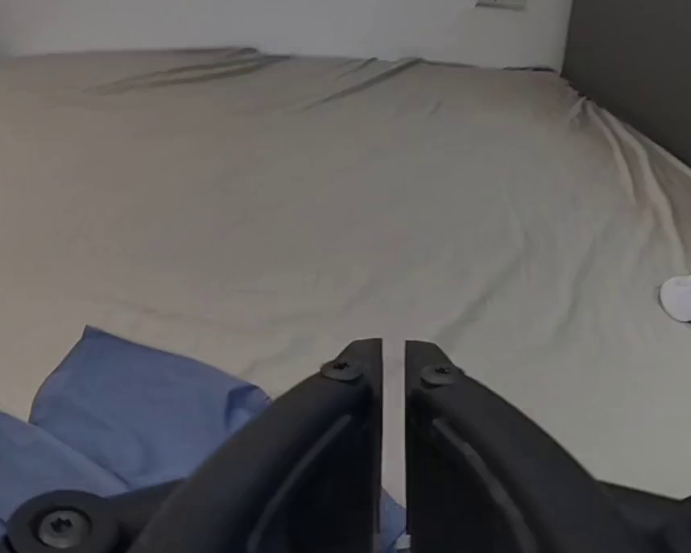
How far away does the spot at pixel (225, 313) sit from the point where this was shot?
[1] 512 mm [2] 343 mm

1

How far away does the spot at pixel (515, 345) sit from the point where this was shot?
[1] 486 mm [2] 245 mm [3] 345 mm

1

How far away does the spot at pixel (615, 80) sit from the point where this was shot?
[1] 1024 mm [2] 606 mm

1

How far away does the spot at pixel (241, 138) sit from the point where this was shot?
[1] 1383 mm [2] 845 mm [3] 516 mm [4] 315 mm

2

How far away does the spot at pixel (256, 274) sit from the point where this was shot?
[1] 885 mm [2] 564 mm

2

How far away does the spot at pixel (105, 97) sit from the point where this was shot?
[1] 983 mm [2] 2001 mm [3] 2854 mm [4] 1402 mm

1

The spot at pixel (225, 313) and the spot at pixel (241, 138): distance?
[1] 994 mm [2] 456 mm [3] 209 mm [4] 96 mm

2

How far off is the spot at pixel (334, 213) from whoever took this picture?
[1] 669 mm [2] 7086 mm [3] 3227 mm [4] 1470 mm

1

